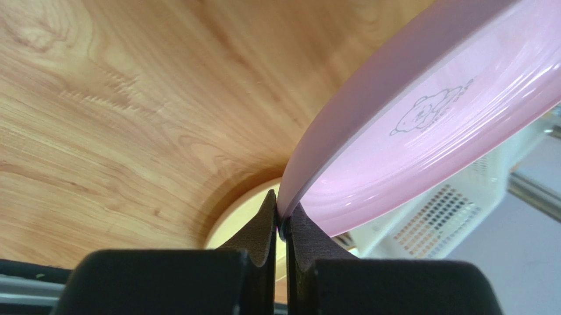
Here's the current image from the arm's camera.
**What's the range from the camera to the pink plate at 421,131?
(A) 43 cm
(B) 18 cm
(C) 28 cm
(D) 12 cm**
(B)

**Tell me the distance from the viewpoint to pixel 458,232.
(A) 29 cm
(B) 57 cm
(C) 112 cm**
(B)

**Please report the distance between the lens and pixel 398,263.
(A) 3 cm
(B) 2 cm**
(A)

**What's the camera depth reading for pixel 54,56?
(A) 54 cm
(B) 31 cm
(C) 17 cm**
(C)

**camera-to-pixel 384,250 minus camera-to-pixel 182,67?
(A) 39 cm
(B) 24 cm**
(A)

**What's the spatial distance between the pink plate at 421,131 and pixel 384,250?
(A) 50 cm
(B) 25 cm**
(A)

**Does pixel 48,247 lie beyond 10 cm of the camera?
(A) No
(B) Yes**
(B)

**Quick one: depth of pixel 37,79?
(A) 44 cm
(B) 28 cm
(C) 69 cm
(D) 18 cm**
(D)

